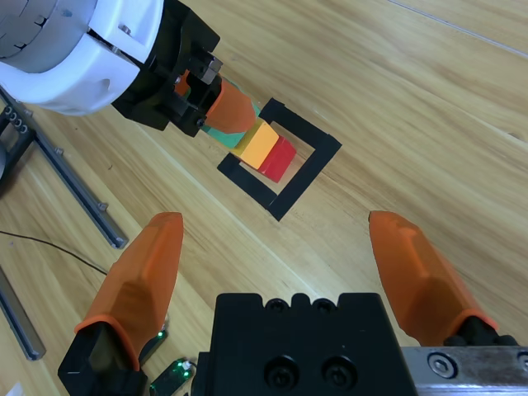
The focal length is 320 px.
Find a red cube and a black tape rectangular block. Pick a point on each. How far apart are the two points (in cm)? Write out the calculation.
Red cube: pixel (280, 157), depth ≈ 32.2 cm
Black tape rectangular block: pixel (318, 169), depth ≈ 33.4 cm
Difference in the image plane ≈ 4.0 cm
Depth difference = 33.4 − 32.2 = 1.2 cm
Total distance = √(difference in the image plane² + depth difference²) = √(4.0² + 1.2²) = 4.2 cm
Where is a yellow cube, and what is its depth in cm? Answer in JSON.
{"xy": [258, 143], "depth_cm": 28.6}
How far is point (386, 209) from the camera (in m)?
0.30
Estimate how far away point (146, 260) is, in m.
0.10
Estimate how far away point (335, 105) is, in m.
0.34
